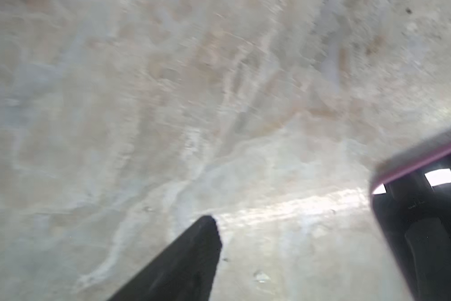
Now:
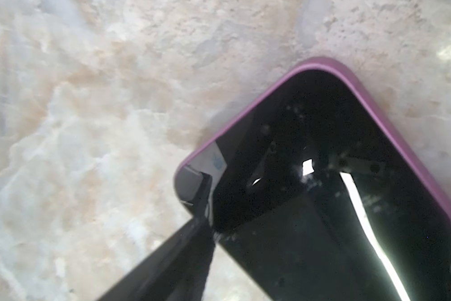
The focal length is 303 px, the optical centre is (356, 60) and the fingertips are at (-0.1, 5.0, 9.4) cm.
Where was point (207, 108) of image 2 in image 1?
[394, 148]
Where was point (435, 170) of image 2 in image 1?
out of view
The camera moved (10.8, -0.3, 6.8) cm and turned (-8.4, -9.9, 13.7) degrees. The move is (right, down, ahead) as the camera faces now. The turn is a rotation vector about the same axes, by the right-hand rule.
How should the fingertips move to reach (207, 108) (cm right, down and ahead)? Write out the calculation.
Same point in image 1: (394, 148)
Lens distortion: small
Without the rotation = (394, 148) rotated by (8.4, 9.9, -13.7) degrees = (462, 87)
Disparity in x = 462 - 207 = 255 px
Pixels from centre = 462 - 356 = 106 px
Depth = (focal length * move right - pixels from centre * move ahead) / disparity = (303 * 10.8 - 106 * 6.8) / 255 = (3272.4 - 720.8) / 255 = 2551.6 / 255 = 10.0 cm
Right of the camera = (x - centre x) * depth / focal length = (207 - 356) * 10.0 / 303 = -4.9 cm
Down from the camera = (y - centre y) * depth / focal length = (108 - 60) * 10.0 / 303 = 1.6 cm
From the fingertips = (right, down, depth) - fingertips = (-4.9, 1.6, 10.0) - (-0.1, 5.0, 9.4) = (-4.8, -3.4, 0.6) cm
Between the fingers? no
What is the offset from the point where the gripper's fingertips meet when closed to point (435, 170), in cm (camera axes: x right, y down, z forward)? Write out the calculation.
Same point in image 1: out of view, so can't triangulate
Estimated depth ≈ 9.4 cm
Right of the camera ≈ 2.5 cm
Down from the camera ≈ 3.2 cm
From the fingertips = (right, down, depth) - fingertips = (2.5, 3.2, 9.4) - (-0.1, 5.0, 9.4) = (2.6, -1.8, 0.0) cm
Between the fingers? maybe
